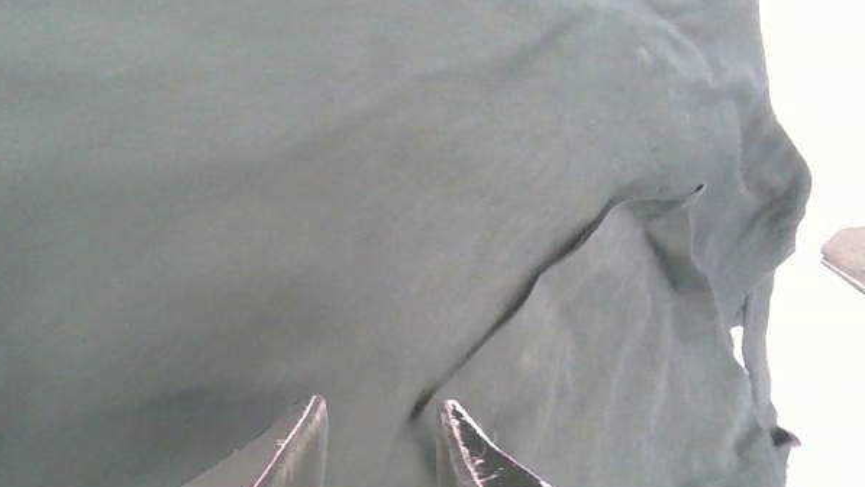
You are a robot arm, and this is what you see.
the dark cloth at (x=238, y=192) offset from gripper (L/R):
Left: 4.5 centimetres.
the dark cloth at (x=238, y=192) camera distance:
17.5 centimetres.
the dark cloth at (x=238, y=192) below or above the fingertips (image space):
Above.
